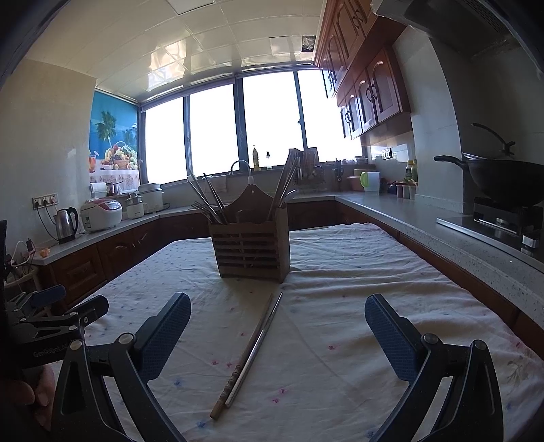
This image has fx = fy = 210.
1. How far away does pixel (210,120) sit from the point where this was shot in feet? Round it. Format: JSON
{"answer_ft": 7}
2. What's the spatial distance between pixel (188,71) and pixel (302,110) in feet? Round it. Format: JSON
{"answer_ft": 4}
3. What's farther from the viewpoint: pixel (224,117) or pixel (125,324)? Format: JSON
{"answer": "pixel (224,117)"}
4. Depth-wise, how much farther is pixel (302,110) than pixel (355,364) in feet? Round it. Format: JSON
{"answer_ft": 6}
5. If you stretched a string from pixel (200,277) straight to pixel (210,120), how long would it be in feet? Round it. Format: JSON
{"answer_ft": 7}
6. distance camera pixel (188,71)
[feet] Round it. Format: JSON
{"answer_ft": 5}
